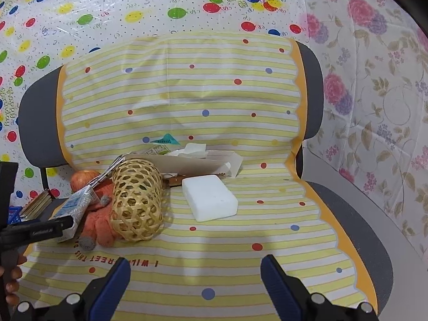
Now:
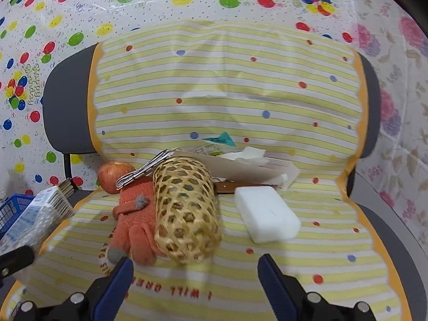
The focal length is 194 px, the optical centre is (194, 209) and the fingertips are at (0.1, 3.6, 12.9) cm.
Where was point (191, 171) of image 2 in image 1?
[139, 169]
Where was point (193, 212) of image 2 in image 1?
[134, 198]
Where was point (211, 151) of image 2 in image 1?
[159, 151]
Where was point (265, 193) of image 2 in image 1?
[208, 181]
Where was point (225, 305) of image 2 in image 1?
[170, 270]
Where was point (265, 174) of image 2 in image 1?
[210, 165]
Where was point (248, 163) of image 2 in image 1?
[191, 157]
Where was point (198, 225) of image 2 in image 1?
[138, 207]
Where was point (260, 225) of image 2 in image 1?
[200, 207]
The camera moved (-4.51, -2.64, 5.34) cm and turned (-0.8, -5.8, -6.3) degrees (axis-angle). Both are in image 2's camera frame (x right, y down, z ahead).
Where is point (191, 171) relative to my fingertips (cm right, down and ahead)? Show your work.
In image 1: (139, 169)
Lens distortion: too large to triangulate
Estimated depth ≈ 24.4 cm
Right of the camera = (x − centre x) × depth ÷ focal length = (191 − 194) × 24.4 ÷ 194 = -0.4 cm
Down from the camera = (y − centre y) × depth ÷ focal length = (171 − 209) × 24.4 ÷ 194 = -4.8 cm
From the fingertips = (right, down, depth) − fingertips = (-0.4, -4.8, 24.4) − (0.1, 3.6, 12.9) = (-0.5, -8.4, 11.5) cm
Is that point where the fingertips would close? no
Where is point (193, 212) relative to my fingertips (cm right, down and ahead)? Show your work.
In image 1: (134, 198)
Lens distortion: small
With the camera's turn undone = (134, 198) rotated by (0.8, 5.8, 6.3) degrees = (157, 190)
Parallax in x = 157 − 193 = -36 px
Pixels from centre = 157 − 194 = -37 px
Depth = (focal length × move right − pixels from centre × move ahead) ÷ parallax = (194 × (-4.51) − (-37) × 5.34) ÷ (-36) = (-874.94 − (-197.58)) ÷ (-36) = -677.36 ÷ (-36) = 18.8 cm
Right of the camera = (x − centre x) × depth ÷ focal length = (193 − 194) × 18.8 ÷ 194 = -0.1 cm
Down from the camera = (y − centre y) × depth ÷ focal length = (212 − 209) × 18.8 ÷ 194 = 0.3 cm
From the fingertips = (right, down, depth) − fingertips = (-0.1, 0.3, 18.8) − (0.1, 3.6, 12.9) = (-0.2, -3.3, 5.9) cm
Is that point where the fingertips would close? no
